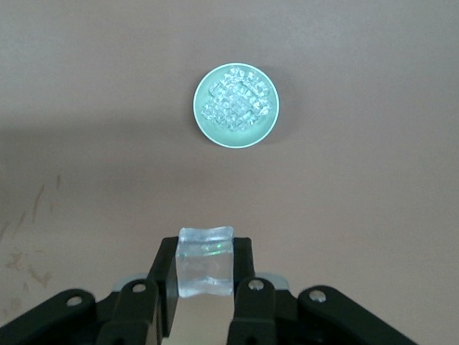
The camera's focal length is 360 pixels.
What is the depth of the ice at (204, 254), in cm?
15.2
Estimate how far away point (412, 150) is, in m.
0.61
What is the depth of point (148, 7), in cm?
59.7
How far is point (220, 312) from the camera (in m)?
0.68
